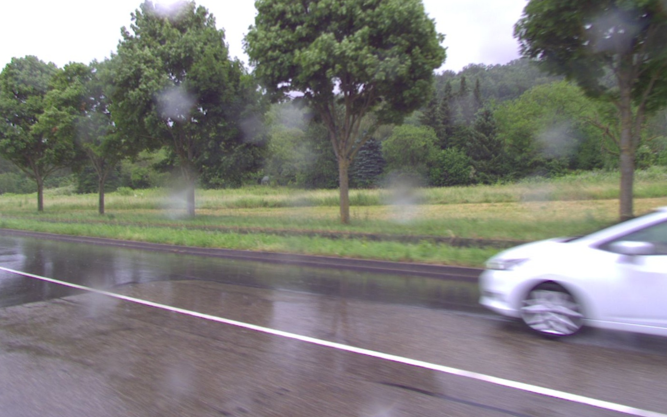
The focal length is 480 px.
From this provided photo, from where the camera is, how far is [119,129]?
86.2ft

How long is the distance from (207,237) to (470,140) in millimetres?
57722

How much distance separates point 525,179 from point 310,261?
47.7 meters

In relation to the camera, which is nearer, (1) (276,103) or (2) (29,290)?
(1) (276,103)

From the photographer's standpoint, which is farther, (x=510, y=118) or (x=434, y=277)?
(x=510, y=118)

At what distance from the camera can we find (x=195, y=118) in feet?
88.7

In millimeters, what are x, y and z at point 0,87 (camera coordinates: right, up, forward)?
(-24780, 8725, 33653)

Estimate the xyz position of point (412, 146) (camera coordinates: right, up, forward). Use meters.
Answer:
(10.65, 8.18, 65.97)

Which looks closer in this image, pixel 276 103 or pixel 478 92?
pixel 276 103

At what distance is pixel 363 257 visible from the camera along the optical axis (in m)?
11.2

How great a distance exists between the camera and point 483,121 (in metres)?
65.6

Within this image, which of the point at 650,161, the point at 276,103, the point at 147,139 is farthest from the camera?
the point at 650,161

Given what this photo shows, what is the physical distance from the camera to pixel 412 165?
69685mm

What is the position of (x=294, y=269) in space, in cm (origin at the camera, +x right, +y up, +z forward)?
(-102, -154, 1234)

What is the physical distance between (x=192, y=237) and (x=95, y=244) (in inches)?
179

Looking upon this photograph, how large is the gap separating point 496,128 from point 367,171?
60.3ft

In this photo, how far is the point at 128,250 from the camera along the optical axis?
53.2ft

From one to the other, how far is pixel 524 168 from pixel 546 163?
8.57ft

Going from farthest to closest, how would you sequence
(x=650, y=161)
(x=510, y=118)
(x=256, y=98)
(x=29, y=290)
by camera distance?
(x=510, y=118) > (x=650, y=161) > (x=29, y=290) > (x=256, y=98)

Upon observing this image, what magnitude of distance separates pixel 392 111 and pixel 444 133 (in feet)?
180

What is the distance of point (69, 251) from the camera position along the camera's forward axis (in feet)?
61.5

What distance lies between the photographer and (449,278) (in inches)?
393

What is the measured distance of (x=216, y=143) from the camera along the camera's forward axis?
2323cm
